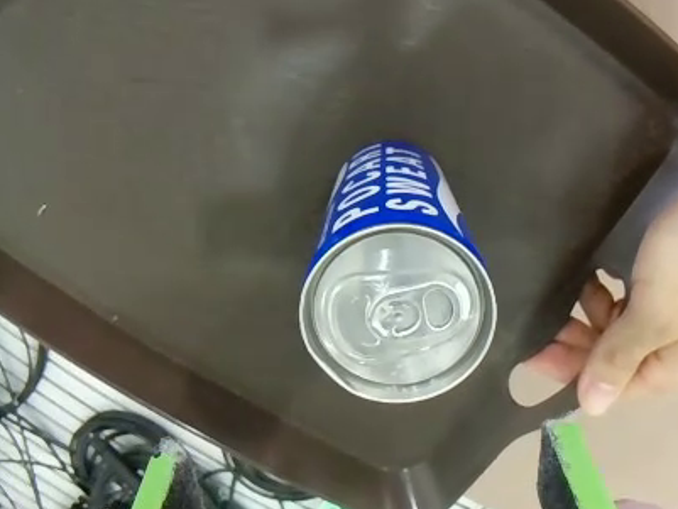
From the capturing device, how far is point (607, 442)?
1.831 feet

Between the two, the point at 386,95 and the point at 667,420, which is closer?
the point at 386,95

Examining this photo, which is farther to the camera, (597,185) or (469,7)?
(597,185)

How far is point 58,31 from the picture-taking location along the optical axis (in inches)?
10.34

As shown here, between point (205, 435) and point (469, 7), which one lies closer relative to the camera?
point (469, 7)

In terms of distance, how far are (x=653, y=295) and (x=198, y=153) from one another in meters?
0.21

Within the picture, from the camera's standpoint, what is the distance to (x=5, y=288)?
291 mm

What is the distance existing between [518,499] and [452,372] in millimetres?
509

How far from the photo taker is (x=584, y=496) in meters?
0.10

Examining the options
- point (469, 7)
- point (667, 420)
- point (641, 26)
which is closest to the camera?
point (641, 26)

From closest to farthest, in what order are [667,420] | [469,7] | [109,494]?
1. [469,7]
2. [667,420]
3. [109,494]

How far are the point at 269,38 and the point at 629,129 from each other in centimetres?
17.1

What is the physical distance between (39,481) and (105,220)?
69.9 centimetres

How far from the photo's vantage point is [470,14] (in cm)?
25.2

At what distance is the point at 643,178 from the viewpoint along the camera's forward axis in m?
0.27

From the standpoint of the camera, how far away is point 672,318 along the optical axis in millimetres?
221

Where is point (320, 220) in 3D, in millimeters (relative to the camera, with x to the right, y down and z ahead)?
(-9, -16, 289)

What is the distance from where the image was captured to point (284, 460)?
312mm

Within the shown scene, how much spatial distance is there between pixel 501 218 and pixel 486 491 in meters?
0.40

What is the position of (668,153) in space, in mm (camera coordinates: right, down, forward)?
(158, -51, 265)

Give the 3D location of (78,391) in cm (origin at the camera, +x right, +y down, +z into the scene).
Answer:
(-34.9, 17.5, 75.5)

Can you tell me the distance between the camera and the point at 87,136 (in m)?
0.28

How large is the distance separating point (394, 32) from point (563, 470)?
204mm
